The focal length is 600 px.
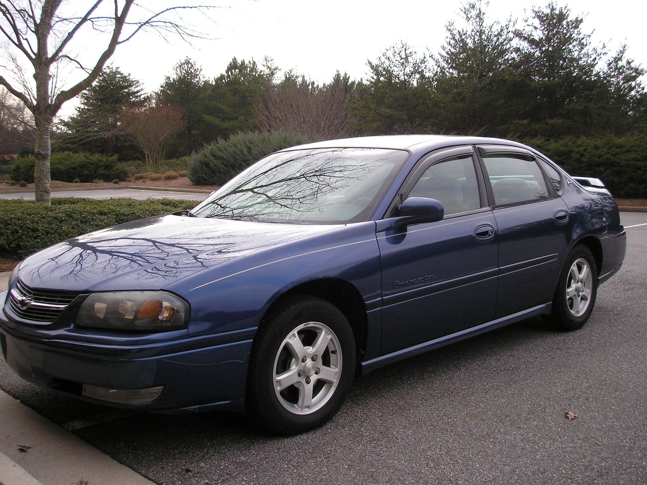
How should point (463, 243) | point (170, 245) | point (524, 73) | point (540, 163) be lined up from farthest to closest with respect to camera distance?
point (524, 73) > point (540, 163) > point (463, 243) > point (170, 245)

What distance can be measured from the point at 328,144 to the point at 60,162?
112ft

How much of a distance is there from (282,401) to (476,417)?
1102mm

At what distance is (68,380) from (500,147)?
3417mm

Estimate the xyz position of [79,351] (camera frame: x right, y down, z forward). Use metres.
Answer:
(-1.07, 0.48, 2.62)

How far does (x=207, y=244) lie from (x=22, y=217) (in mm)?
5608

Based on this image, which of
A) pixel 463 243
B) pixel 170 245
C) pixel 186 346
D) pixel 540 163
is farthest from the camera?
pixel 540 163

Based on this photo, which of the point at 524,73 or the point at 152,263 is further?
the point at 524,73

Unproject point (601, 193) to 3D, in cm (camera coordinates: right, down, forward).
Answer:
(252, -44, 542)

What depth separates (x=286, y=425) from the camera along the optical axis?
298 centimetres

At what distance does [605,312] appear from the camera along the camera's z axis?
221 inches

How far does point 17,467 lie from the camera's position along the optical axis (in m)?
2.65

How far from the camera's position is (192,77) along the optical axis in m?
60.8

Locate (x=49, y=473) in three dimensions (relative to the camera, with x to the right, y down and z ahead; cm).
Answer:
(-120, 102, 263)

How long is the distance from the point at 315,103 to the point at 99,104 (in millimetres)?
23660

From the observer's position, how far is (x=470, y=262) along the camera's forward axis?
3846 millimetres

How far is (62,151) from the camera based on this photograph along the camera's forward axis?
4784cm

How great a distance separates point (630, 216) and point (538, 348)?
1312cm

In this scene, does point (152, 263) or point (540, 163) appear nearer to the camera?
point (152, 263)

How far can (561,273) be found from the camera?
471cm

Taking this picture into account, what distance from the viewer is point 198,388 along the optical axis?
2688 mm

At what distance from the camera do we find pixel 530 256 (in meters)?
4.34

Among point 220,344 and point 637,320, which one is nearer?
point 220,344
